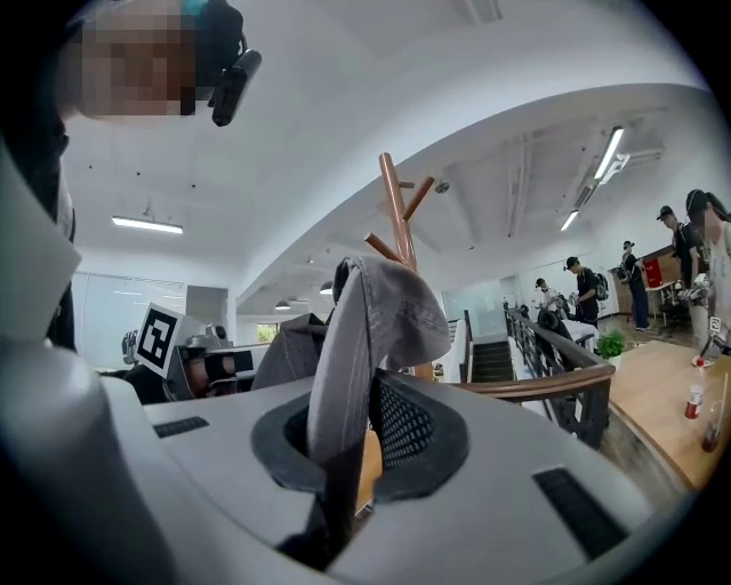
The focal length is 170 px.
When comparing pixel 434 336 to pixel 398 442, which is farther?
pixel 434 336

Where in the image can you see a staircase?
(492, 361)

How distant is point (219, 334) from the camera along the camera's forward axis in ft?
0.596

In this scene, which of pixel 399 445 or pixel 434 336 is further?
pixel 434 336

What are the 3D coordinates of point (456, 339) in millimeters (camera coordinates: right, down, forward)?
(2002, 1133, 3483)

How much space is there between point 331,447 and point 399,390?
4.1cm

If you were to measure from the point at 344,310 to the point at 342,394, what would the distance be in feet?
0.131

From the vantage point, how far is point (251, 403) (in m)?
0.059

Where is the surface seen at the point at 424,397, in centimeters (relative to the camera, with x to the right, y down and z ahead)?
(2.7, 5.0, 7.0)

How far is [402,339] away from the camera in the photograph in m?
0.110

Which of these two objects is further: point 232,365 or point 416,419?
point 232,365

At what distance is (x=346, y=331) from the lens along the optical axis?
0.080 metres

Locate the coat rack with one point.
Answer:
(401,210)

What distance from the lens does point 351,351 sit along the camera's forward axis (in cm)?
7.9

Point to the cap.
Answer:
(371, 314)

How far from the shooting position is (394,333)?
0.105 m

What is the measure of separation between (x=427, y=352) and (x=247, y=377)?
0.170 m

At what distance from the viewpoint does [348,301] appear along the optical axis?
0.085 meters

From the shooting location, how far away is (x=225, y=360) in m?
0.138

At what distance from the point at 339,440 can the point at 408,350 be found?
6.8 cm
